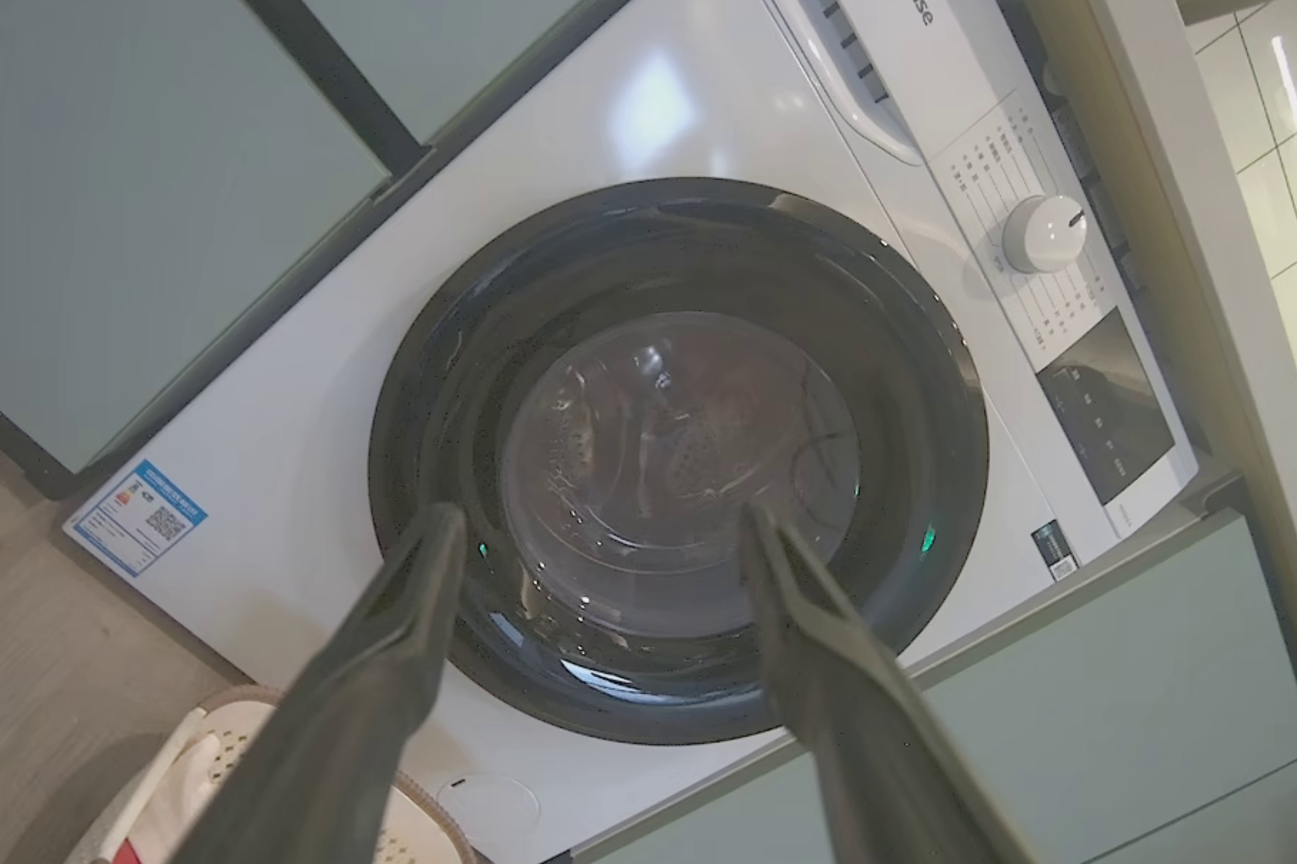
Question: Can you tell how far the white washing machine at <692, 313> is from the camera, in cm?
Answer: 53.9 centimeters

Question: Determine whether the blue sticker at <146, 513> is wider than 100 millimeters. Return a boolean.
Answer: false

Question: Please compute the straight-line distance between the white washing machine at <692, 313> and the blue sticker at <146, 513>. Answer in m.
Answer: 0.494 meters

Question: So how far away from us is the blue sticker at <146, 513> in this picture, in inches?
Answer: 23.7 inches

